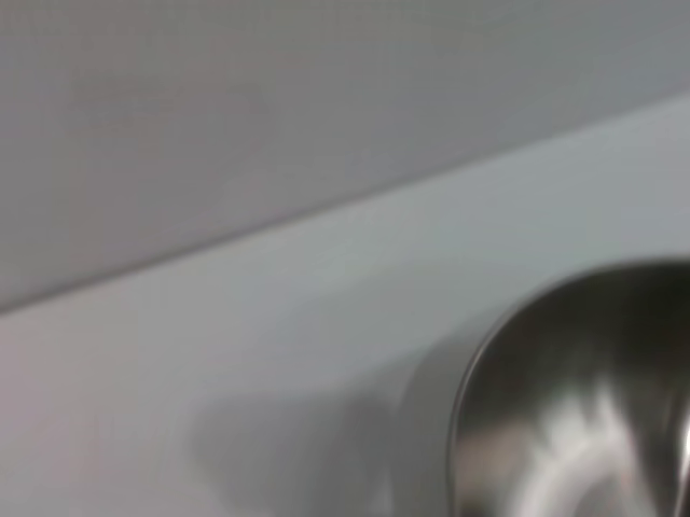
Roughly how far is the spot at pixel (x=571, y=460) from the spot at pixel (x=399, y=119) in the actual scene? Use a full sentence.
The direct distance between the spot at pixel (x=571, y=460) and the spot at pixel (x=399, y=119) works out to 0.214 m.
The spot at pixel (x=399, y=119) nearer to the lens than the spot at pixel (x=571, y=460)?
No
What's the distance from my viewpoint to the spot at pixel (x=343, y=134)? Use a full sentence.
From where the picture was taken, the spot at pixel (x=343, y=134) is about 0.395 m away.
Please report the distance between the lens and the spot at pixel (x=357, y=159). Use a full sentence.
Measured from the camera, the spot at pixel (x=357, y=159) is 0.417 m away.
